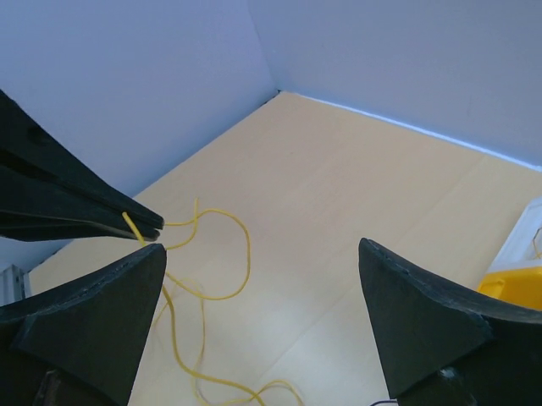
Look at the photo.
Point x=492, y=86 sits 17.2 in from the camera.
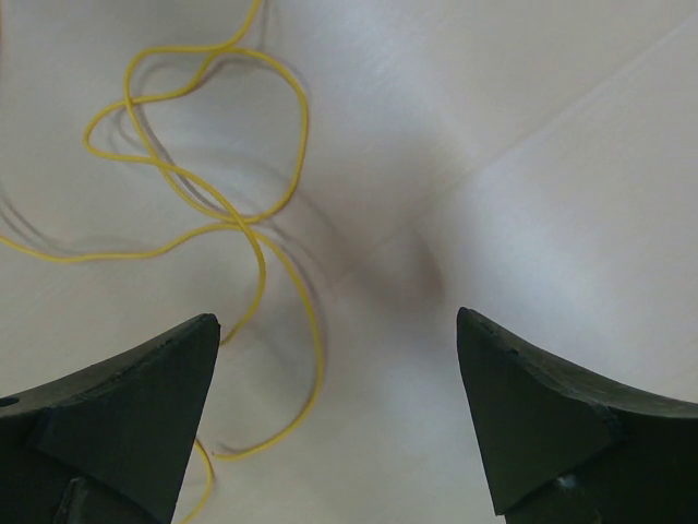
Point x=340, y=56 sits 5.7 in from the camera.
